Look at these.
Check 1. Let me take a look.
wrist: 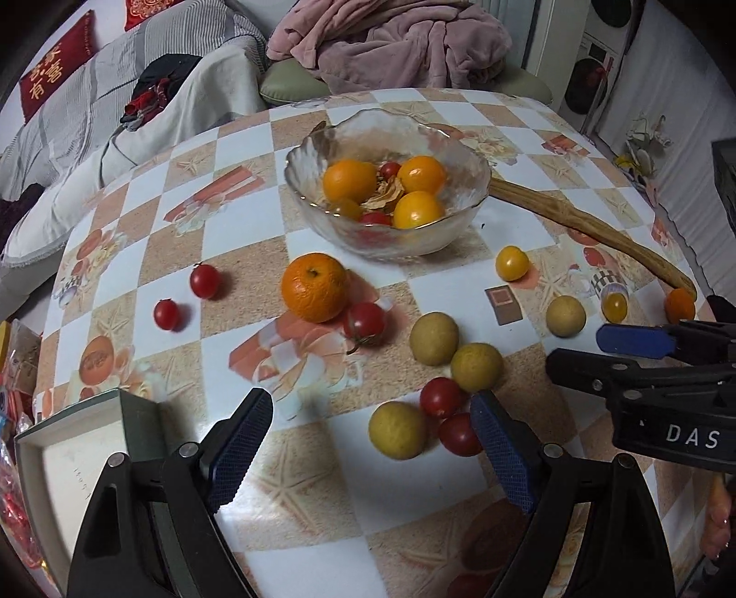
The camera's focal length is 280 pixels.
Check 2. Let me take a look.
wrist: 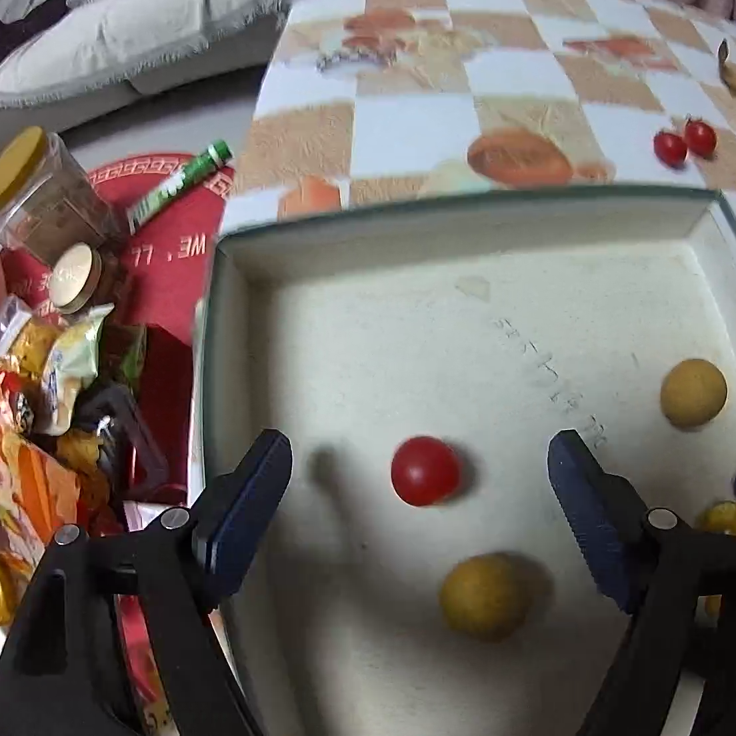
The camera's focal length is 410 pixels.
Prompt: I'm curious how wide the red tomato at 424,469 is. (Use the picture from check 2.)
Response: roughly 22 mm

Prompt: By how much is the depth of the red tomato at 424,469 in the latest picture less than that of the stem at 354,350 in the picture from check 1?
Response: 39 mm

